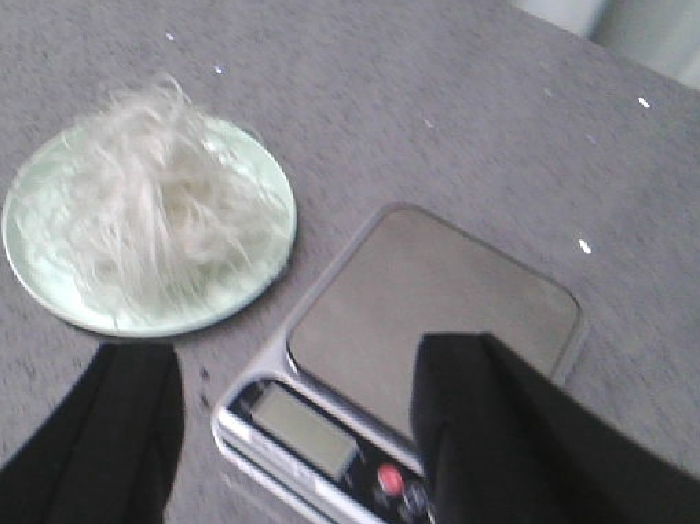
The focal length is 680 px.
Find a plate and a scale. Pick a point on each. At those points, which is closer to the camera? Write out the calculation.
Plate: at (48, 281), depth ≈ 40.9 cm
Scale: at (315, 421), depth ≈ 36.1 cm
Depths: 36.1 < 40.9
Closer to the camera: scale
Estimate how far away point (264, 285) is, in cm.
41.3
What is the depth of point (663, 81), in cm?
61.0
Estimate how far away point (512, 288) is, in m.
0.41
